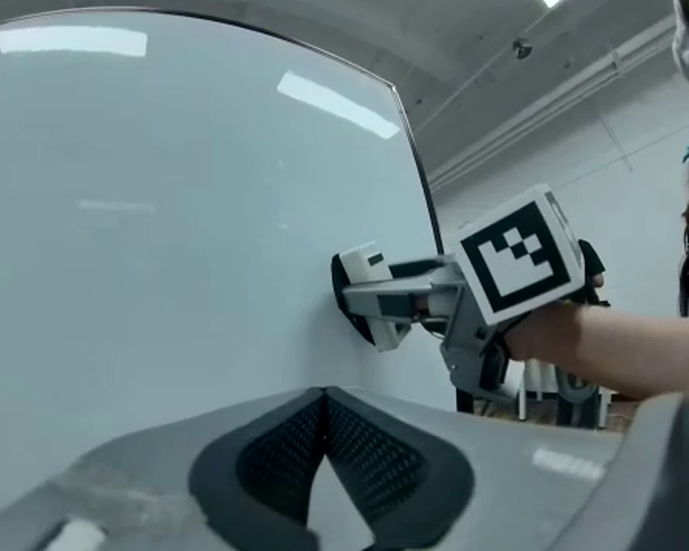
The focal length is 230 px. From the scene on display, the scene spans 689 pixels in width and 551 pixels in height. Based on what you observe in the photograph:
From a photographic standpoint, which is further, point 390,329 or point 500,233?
point 390,329

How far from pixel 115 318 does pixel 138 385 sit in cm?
6.9

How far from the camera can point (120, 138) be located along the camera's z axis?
0.189m

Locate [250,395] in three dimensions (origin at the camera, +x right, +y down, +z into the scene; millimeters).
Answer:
(-95, 126, 217)

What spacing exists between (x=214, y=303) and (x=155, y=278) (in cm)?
6.8

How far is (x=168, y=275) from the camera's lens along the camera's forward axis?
0.659ft

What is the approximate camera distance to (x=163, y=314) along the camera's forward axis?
189mm

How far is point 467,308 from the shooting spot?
16.3cm

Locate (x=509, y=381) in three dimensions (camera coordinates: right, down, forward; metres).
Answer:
(0.150, 0.094, 0.183)

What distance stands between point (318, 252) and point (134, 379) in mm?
256

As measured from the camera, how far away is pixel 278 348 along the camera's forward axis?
244 mm

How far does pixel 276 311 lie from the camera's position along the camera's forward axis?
254 millimetres

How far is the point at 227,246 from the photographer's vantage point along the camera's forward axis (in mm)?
242

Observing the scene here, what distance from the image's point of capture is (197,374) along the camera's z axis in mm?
193

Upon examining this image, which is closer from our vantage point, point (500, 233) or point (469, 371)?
point (500, 233)

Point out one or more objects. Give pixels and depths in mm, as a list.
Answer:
- whiteboard (124, 255): 181 mm
- eraser (360, 267): 236 mm

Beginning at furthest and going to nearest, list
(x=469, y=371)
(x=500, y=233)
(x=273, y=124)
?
(x=273, y=124)
(x=469, y=371)
(x=500, y=233)

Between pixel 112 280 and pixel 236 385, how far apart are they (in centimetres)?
17.0
